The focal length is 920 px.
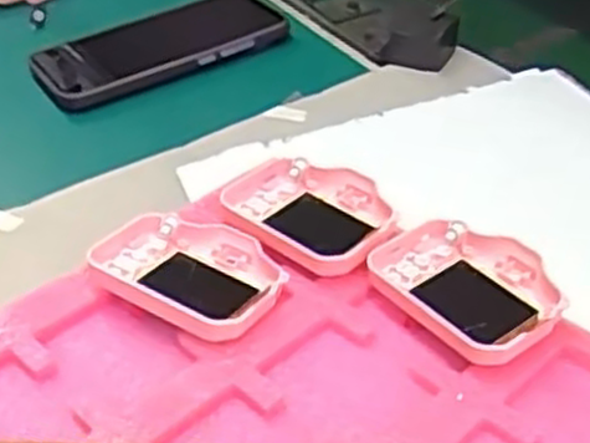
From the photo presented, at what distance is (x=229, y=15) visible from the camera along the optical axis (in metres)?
0.662

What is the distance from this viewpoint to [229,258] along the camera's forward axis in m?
0.439

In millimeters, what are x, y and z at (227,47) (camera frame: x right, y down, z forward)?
(-43, -113, 611)

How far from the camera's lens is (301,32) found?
25.48 inches

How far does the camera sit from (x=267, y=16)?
64.7 cm

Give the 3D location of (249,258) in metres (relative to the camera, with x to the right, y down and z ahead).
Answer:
(-0.021, 0.017, 0.436)

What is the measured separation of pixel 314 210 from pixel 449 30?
194mm

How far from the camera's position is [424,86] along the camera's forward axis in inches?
22.47

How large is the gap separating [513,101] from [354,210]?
0.521 ft

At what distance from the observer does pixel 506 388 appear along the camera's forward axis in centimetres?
36.2

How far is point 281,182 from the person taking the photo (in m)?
0.472

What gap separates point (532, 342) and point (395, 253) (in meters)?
0.082

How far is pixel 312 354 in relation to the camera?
39.3cm

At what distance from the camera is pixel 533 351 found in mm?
376

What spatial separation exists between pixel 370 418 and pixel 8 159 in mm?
461

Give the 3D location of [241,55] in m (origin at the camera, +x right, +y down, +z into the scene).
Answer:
(-0.035, -0.110, 0.621)
